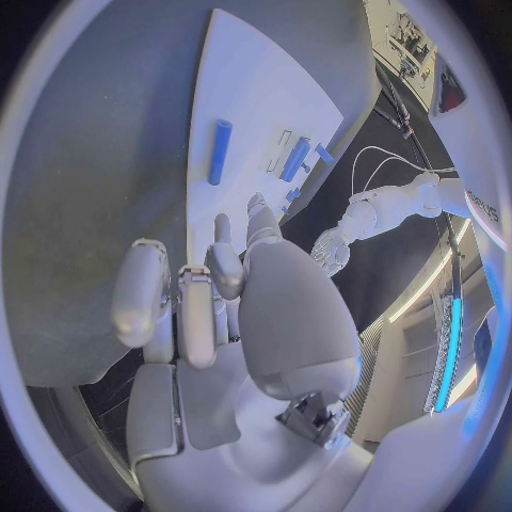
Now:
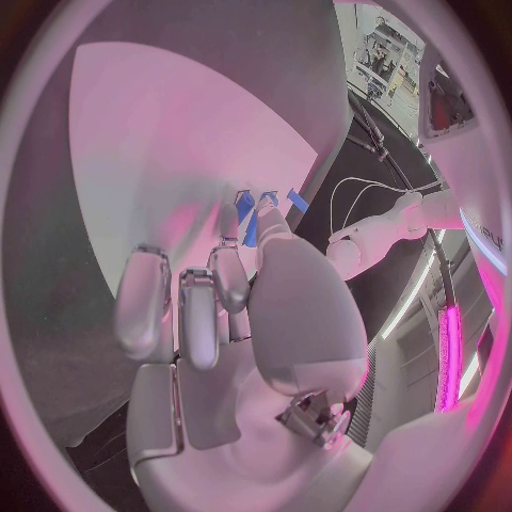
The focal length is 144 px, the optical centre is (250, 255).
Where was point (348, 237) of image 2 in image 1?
[367, 200]
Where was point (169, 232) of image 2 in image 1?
[239, 147]
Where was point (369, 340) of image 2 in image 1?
[377, 313]
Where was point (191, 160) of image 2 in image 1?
[263, 100]
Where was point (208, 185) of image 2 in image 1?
[268, 120]
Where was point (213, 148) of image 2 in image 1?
[276, 96]
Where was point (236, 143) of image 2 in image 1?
[288, 96]
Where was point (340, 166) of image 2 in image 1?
[365, 135]
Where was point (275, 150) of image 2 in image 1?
[311, 107]
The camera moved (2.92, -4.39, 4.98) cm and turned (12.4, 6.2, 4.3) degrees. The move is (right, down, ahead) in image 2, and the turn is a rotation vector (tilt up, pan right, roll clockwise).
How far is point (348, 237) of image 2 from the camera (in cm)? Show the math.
Same point in image 1: (367, 200)
Lens distortion: too large to triangulate
Depth ≈ 33.7 cm
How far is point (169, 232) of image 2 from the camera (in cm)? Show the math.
Same point in image 1: (239, 147)
Lens distortion: too large to triangulate
Depth ≈ 9.8 cm
